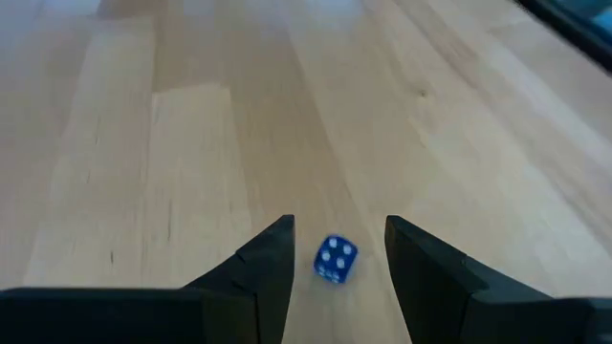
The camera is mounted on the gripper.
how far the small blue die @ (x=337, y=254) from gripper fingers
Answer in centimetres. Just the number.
1.8
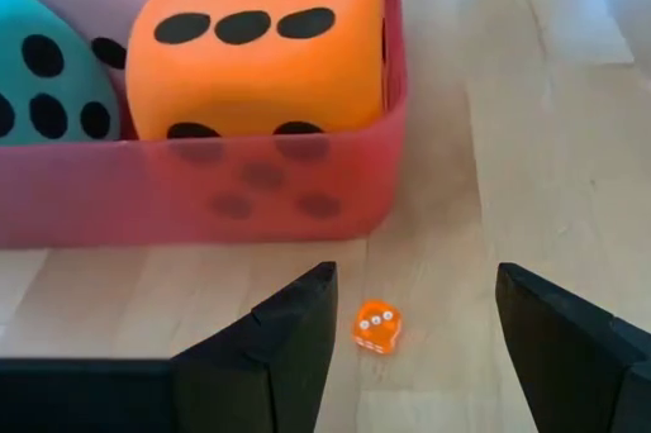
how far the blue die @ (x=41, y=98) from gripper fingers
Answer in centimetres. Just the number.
16.3
